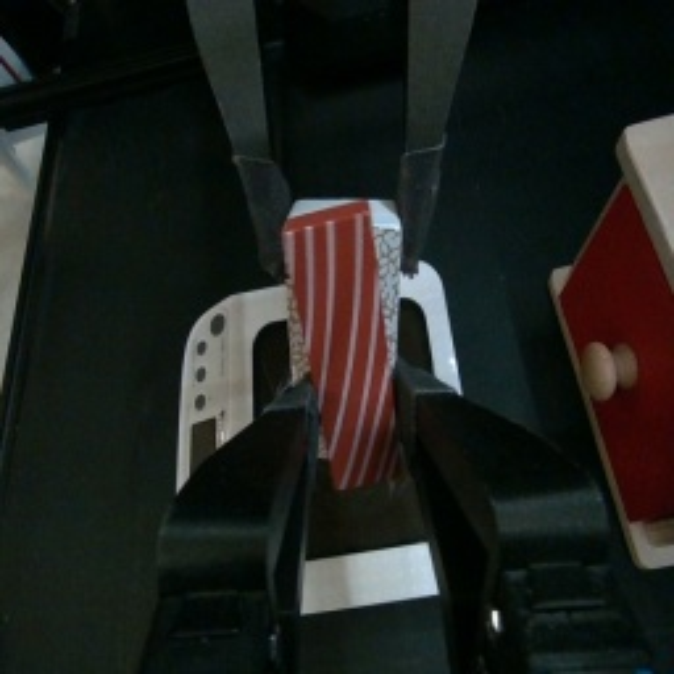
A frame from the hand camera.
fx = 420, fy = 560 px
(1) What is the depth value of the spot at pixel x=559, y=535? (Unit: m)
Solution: 0.070 metres
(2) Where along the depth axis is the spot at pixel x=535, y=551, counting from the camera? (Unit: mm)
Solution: 70 millimetres
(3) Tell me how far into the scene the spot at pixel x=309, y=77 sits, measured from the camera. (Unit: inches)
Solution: 14.6 inches
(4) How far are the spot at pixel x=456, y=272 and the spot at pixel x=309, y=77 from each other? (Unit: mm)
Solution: 196 millimetres
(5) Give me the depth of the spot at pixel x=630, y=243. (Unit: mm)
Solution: 189 millimetres
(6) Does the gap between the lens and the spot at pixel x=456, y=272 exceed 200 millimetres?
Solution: yes
